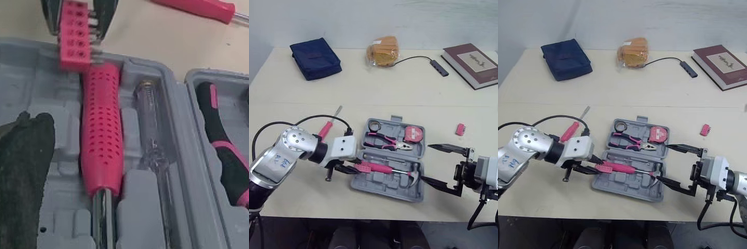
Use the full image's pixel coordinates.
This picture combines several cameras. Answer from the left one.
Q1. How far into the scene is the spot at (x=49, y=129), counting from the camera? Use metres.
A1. about 0.102 metres

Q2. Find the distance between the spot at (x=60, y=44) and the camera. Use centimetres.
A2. about 25.0 centimetres

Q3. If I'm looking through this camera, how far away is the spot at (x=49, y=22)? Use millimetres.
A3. about 255 millimetres

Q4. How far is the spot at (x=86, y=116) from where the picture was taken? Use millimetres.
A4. about 246 millimetres

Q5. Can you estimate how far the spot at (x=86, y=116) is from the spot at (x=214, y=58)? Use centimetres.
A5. about 15.7 centimetres

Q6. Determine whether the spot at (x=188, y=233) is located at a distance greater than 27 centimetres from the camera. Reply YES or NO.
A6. NO

